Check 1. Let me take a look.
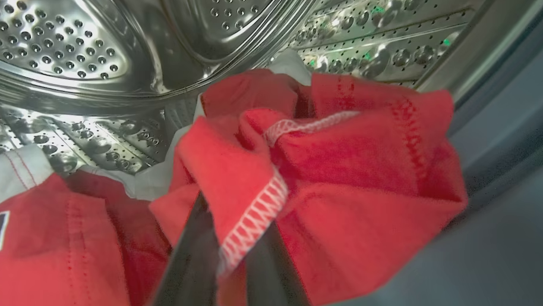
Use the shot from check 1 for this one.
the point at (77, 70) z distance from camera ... 31.3 centimeters
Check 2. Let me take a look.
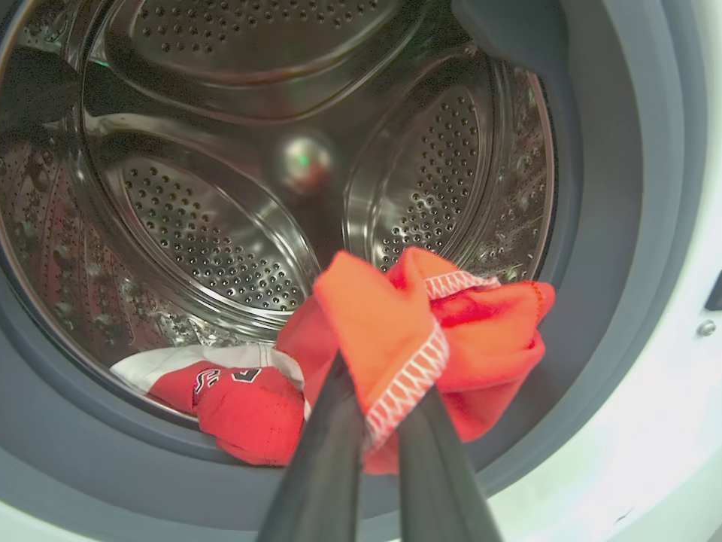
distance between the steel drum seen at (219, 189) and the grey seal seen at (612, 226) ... 43.3 centimeters
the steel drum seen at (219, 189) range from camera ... 47.1 centimeters
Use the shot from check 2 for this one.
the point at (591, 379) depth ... 17.3 centimeters
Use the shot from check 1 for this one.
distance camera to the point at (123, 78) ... 33.5 centimeters
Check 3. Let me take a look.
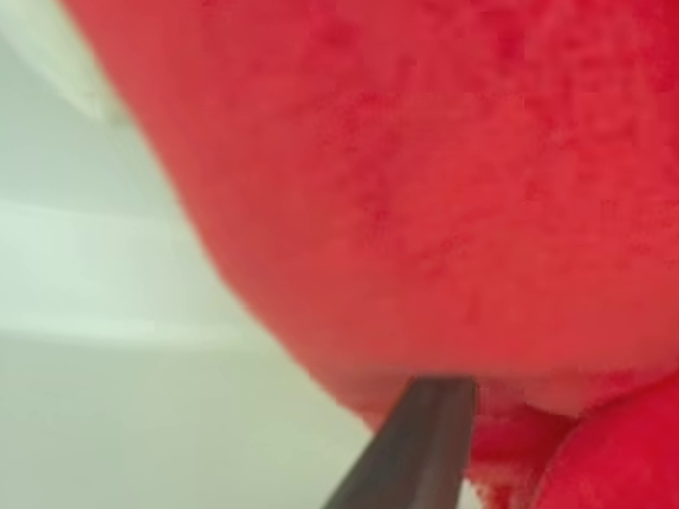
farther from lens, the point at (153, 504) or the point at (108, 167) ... the point at (153, 504)
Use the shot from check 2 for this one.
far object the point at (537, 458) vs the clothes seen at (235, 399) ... the clothes seen at (235, 399)
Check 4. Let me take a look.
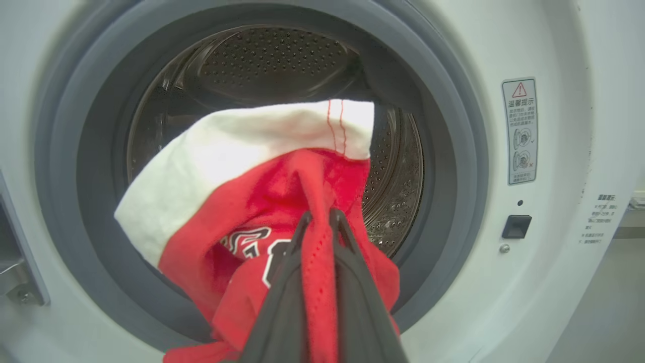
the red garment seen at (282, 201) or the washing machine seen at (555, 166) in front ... the red garment
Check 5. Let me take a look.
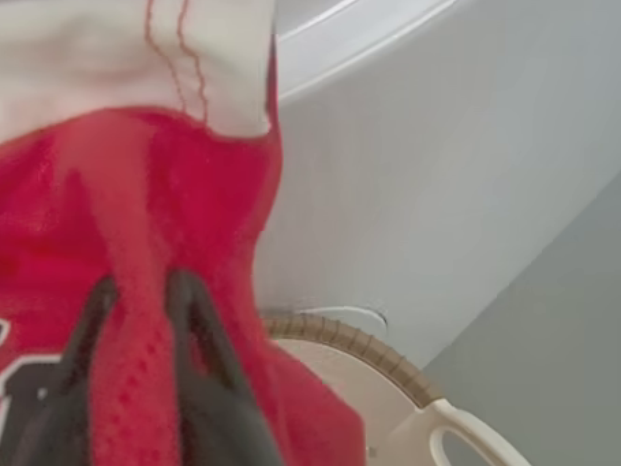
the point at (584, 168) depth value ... 30.8 centimeters
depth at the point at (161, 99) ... 9.5 centimeters
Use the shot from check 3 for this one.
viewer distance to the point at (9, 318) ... 17.4 centimeters
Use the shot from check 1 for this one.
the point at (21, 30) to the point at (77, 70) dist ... 6.8 centimeters
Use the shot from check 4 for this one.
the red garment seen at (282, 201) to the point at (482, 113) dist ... 16.2 centimeters
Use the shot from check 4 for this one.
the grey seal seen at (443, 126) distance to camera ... 17.7 centimeters
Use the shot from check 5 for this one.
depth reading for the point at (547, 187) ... 31.1 centimeters
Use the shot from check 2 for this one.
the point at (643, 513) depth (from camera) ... 20.6 centimeters
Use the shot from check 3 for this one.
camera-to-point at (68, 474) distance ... 22.7 centimeters
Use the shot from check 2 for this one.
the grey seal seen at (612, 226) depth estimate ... 15.5 centimeters
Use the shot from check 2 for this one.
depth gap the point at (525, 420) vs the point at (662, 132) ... 7.0 centimeters
